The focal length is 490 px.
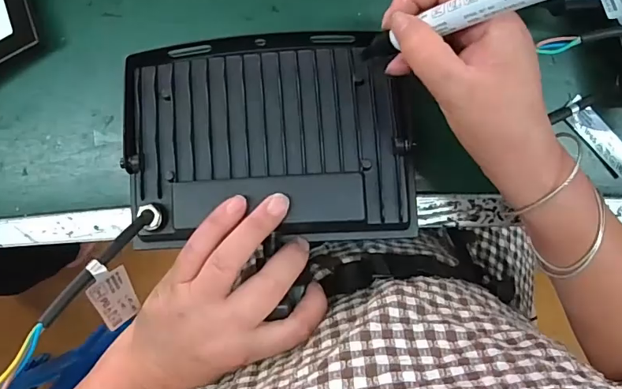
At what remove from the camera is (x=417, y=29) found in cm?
22.0

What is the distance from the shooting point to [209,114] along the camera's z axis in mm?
296

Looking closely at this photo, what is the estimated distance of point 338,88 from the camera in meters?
0.301

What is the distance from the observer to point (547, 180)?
23.4cm

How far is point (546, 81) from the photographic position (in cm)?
32.6

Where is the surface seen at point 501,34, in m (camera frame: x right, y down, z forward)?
(0.093, -0.079, 0.213)

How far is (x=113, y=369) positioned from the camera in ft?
0.918

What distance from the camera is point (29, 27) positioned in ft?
0.962

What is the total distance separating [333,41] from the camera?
30.6 cm

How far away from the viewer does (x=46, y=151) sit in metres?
0.324
